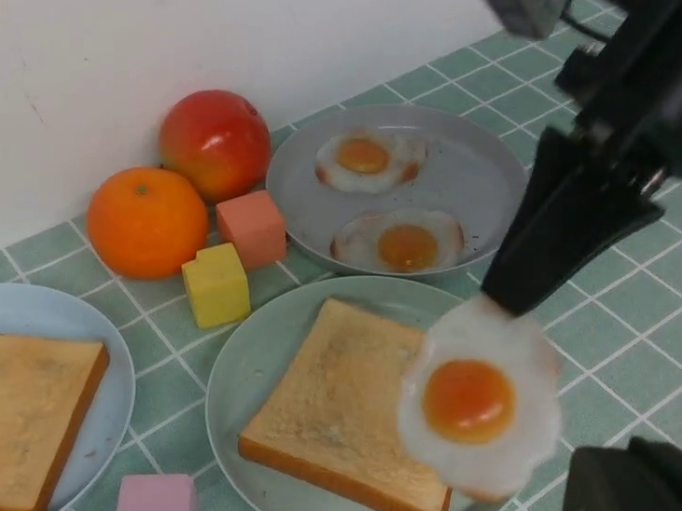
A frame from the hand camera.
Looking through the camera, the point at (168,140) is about 0.576m away.
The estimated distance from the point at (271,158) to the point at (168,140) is 0.078m.
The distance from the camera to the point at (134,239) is 0.523m.
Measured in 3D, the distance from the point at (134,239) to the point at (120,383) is 0.096m.
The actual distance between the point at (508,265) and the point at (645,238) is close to 0.292m.
